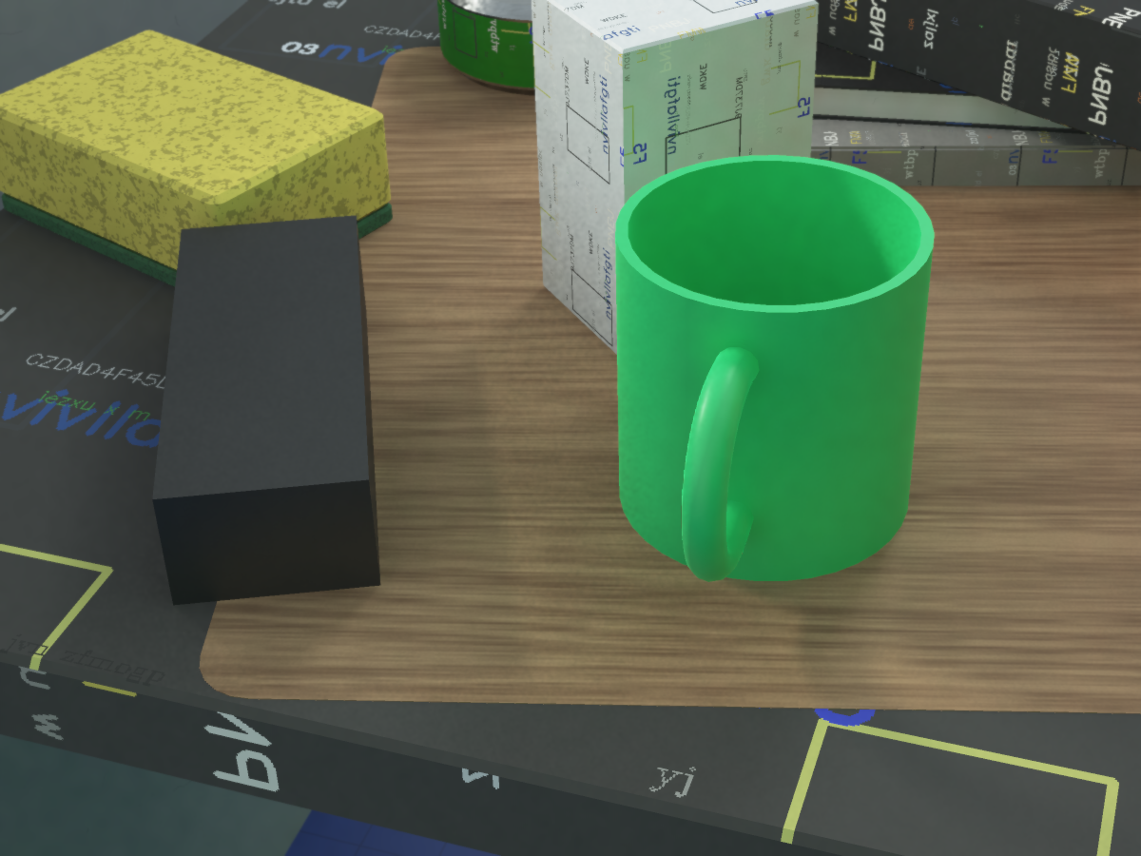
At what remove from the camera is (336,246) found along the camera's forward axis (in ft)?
1.764

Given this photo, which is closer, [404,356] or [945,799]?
[945,799]

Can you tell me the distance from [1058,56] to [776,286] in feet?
0.509

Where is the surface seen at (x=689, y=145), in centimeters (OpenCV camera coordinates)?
(3.2, -7.7, 51.3)

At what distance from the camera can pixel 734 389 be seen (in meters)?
0.412

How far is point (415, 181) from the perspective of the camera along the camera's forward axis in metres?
0.638

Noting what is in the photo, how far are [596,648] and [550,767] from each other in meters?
0.040

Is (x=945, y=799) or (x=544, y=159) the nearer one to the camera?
(x=945, y=799)

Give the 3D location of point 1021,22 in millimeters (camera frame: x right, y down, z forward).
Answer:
(142, -127, 593)

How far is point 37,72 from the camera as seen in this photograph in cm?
86.7

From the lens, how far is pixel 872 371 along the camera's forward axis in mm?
435

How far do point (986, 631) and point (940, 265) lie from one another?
0.169 m

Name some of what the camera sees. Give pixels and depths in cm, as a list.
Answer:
- mug (769, 361): 42.6 cm
- block (267, 415): 47.0 cm

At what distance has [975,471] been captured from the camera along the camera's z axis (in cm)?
49.8

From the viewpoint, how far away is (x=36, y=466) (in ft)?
1.677

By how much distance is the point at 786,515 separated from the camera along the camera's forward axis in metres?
0.451

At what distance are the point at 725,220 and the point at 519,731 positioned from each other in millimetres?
146

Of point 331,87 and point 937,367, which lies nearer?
point 937,367
